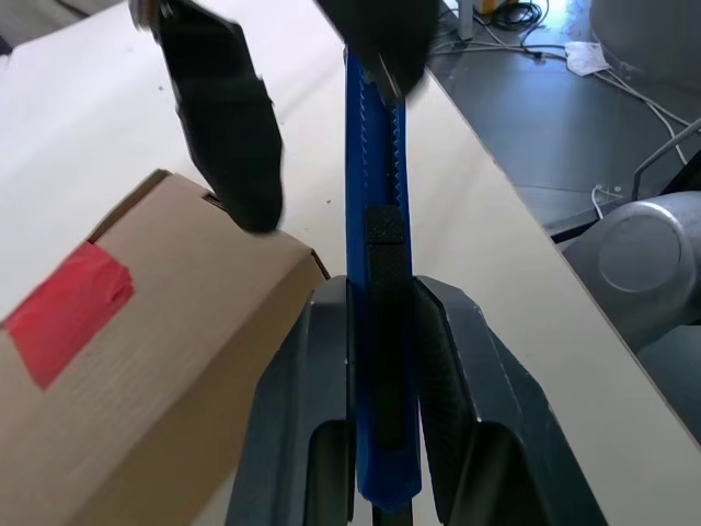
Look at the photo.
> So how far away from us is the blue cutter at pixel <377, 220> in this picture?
97 mm
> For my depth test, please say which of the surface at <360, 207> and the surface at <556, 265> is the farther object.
The surface at <556, 265>
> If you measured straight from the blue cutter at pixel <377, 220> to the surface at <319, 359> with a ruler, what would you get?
42 mm
